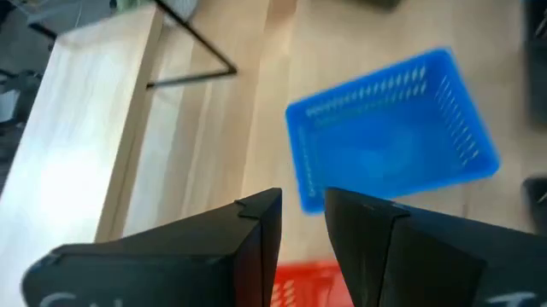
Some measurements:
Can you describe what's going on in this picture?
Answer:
A gripper with two dark fingers is held over a light wooden surface, seen from its own camera. A blue plastic basket sits on the surface and part of a red one shows behind the fingers. There is also a pale wooden tray or panel on the left and some dark objects along the right edge.
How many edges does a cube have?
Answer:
Twelve edges
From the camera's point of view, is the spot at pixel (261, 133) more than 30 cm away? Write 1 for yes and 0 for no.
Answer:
1
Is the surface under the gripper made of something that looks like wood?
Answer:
Yes, it has a light wood look.
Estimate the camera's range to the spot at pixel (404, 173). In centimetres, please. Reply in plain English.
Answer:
Its depth is about 29.5 cm.
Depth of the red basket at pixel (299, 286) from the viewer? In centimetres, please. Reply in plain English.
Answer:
About 29.2 cm from the camera.
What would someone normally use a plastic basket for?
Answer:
It is normally used for holding and organizing small items.
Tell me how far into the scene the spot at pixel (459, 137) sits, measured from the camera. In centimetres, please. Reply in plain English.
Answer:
It's about 26.2 cm away.
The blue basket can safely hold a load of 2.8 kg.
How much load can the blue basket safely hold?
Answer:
The blue basket can safely hold 2.8 kg.
